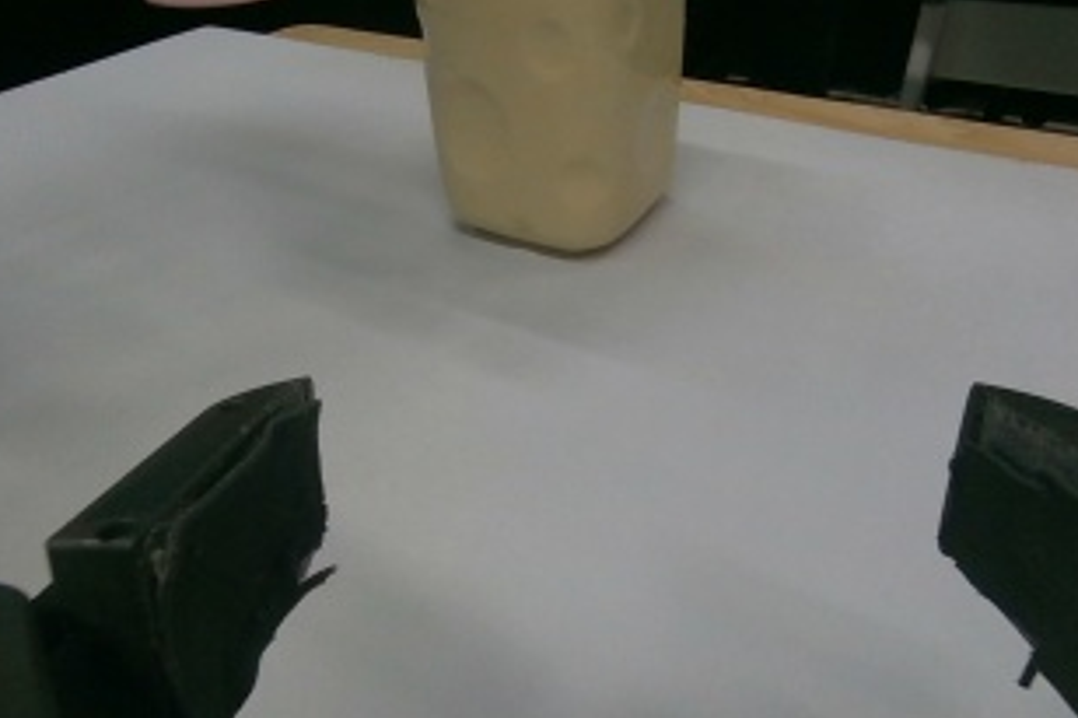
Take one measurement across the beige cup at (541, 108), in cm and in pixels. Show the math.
Physical size ≈ 9.8 cm
Opposite edges: (432, 108), (677, 108)
Size in pixels = 677 - 432 = 245 px
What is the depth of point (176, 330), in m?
0.280
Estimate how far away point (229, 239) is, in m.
0.333
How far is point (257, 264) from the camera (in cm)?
31.6
